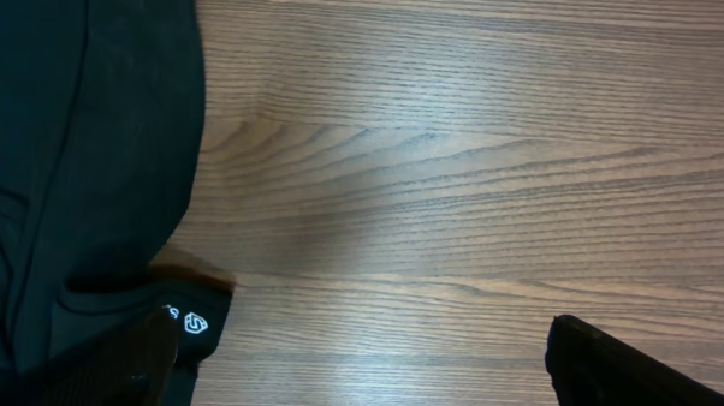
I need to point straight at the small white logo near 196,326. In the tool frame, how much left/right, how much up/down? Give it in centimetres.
left 13 centimetres and down 16 centimetres

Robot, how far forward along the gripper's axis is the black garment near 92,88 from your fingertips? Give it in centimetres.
21 centimetres

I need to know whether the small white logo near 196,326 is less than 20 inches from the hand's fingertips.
yes

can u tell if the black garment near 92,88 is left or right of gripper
left

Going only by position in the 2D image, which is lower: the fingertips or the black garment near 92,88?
the fingertips

